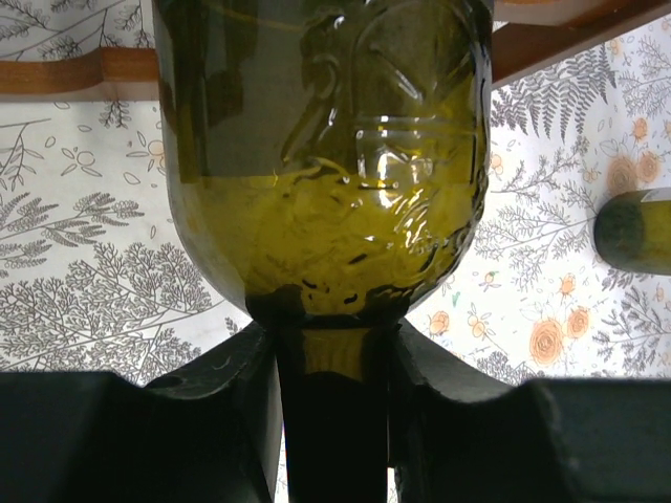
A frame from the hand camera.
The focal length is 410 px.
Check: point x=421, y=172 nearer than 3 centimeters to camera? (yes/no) No.
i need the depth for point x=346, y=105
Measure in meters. 0.075 meters.
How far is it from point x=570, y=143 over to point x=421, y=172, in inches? 13.6 inches.
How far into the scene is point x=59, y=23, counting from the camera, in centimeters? 21.3 centimeters.
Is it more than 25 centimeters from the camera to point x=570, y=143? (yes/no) Yes.
